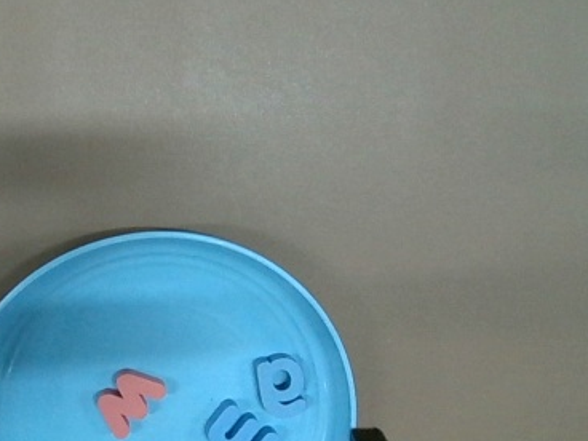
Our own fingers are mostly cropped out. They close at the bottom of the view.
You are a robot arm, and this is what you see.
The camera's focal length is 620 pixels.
**Question:** Operator question: is the red letter to the gripper's left in this view? Yes or no?
**Answer:** Yes.

**Question:** Would the red letter remain out ahead of the end effector after it moves 7.7cm forward? Yes or no?
**Answer:** Yes.

